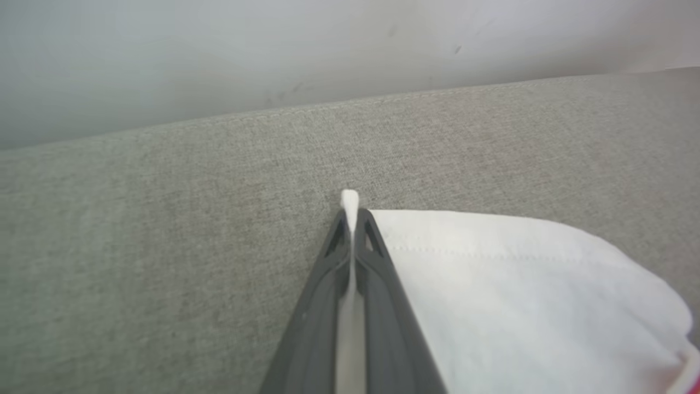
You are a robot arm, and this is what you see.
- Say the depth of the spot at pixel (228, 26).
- Somewhere near 156 mm.
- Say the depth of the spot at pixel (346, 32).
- Somewhere near 185 mm.
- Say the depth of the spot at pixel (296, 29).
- Somewhere near 172 mm.
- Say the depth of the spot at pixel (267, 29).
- Somewhere near 166 mm.
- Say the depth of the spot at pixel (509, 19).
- Somewhere near 216 mm.
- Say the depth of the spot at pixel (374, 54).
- Somewhere near 212 mm.
